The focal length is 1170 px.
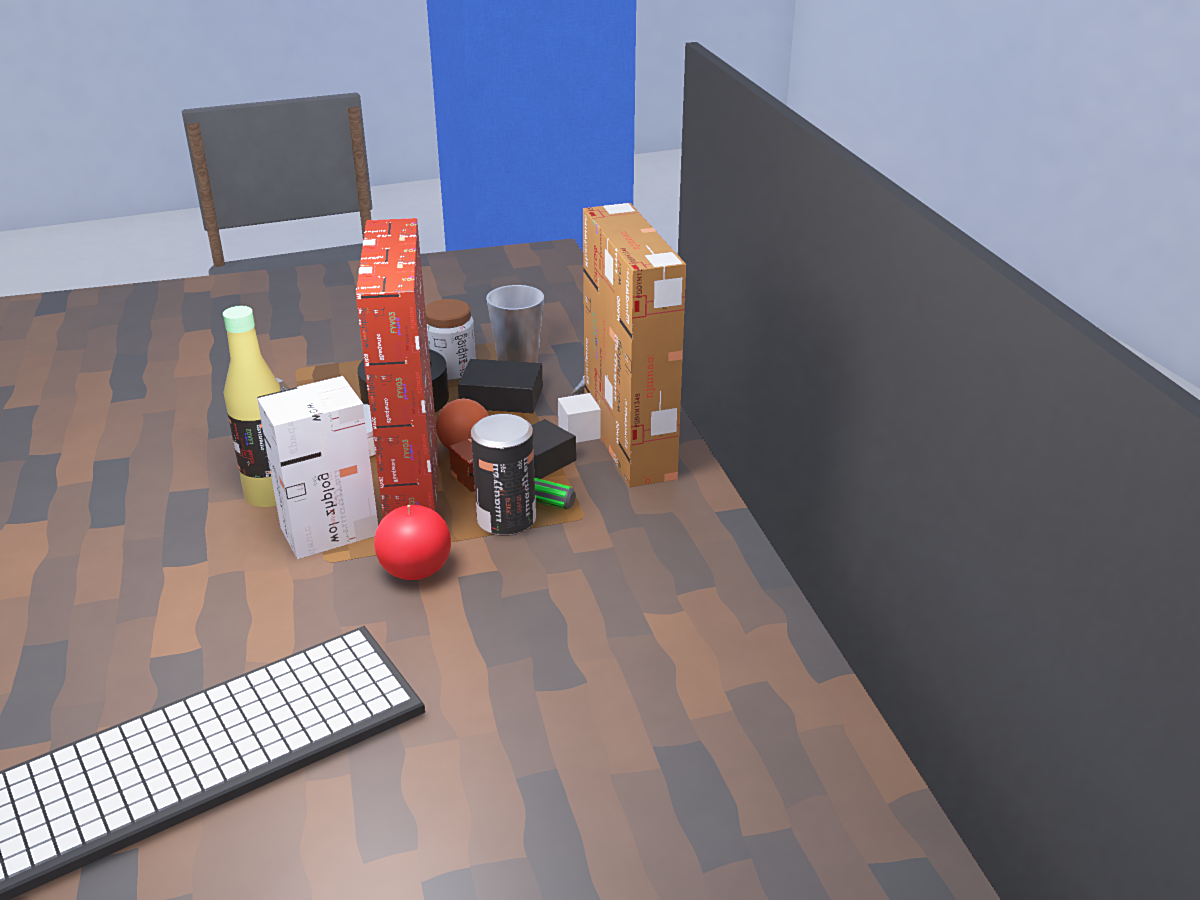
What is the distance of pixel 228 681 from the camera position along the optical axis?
3.538 ft

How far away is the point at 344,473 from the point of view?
4.040ft

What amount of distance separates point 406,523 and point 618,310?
0.334m

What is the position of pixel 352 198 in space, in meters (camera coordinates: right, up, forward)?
(-0.633, 0.644, 2.995)

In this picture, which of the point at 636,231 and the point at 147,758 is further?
the point at 636,231

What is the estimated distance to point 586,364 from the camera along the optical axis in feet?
4.848

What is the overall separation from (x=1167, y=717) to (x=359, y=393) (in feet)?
3.379

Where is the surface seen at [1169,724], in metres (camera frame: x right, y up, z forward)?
(0.474, -0.229, 0.974)

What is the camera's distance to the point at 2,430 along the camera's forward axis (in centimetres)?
148.2

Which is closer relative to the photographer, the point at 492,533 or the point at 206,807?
the point at 206,807

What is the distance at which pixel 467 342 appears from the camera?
1.566 meters

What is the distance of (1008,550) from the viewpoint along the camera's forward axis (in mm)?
1177

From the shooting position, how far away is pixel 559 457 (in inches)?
54.86

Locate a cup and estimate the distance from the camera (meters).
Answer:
(516,322), 1.553 meters

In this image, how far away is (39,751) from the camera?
1.025 m

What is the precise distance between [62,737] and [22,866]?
6.09 inches

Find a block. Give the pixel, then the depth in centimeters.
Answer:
(580, 417), 143.8 centimeters

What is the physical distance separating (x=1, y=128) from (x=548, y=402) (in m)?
3.552

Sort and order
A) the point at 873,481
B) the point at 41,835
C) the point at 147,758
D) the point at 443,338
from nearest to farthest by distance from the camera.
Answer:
the point at 41,835 < the point at 147,758 < the point at 873,481 < the point at 443,338
